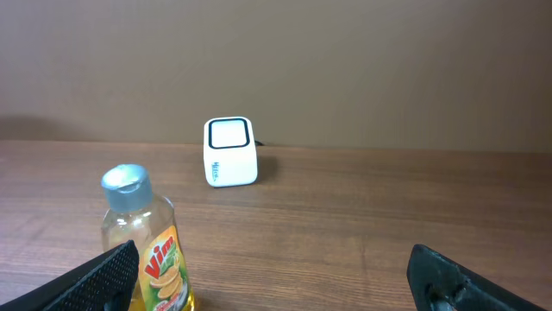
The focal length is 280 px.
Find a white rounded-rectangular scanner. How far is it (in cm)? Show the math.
Location: (228, 141)
Edge pixels: (204, 153), (255, 149)
Size in pixels = sqrt((255 - 204)^2 + (153 - 149)^2) = 51 px
True size ≈ 8.8 cm
Distance = focal length * true size / size in pixels = 280 * 8.8 / 51 = 48.3 cm
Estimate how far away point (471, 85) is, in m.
0.54
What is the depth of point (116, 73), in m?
0.62
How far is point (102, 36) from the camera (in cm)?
58.3
